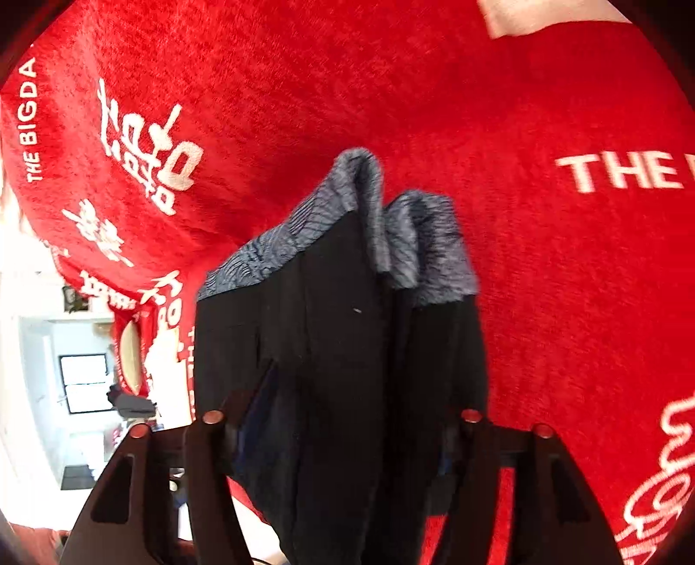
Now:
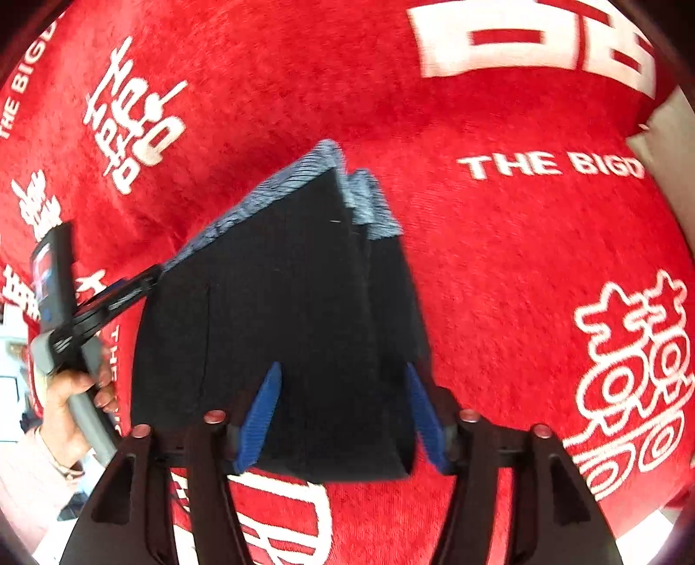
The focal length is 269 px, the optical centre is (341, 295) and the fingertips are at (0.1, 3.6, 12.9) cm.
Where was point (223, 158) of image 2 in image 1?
[259, 171]
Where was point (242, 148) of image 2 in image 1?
[276, 159]
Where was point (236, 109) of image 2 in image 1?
[249, 121]
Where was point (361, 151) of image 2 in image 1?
[429, 144]
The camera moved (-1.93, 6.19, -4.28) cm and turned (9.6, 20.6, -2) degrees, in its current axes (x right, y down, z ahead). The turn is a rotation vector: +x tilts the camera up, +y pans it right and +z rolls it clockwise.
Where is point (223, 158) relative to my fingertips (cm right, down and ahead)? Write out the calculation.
Same point in image 1: (259, 171)
Lens distortion: too large to triangulate
Estimated depth: about 22.9 cm
Right of the camera: about -12.1 cm
Down from the camera: about -14.1 cm
Offset = (right, down, depth) - fingertips = (-12.1, -14.1, 22.9) - (0.1, 3.6, 12.9) = (-12.2, -17.7, 10.0) cm
Between the fingers? no
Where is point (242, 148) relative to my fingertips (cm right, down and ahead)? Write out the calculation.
Same point in image 1: (276, 159)
Lens distortion: too large to triangulate
Estimated depth: about 22.2 cm
Right of the camera: about -9.8 cm
Down from the camera: about -14.5 cm
Offset = (right, down, depth) - fingertips = (-9.8, -14.5, 22.2) - (0.1, 3.6, 12.9) = (-9.9, -18.1, 9.3) cm
Between the fingers? no
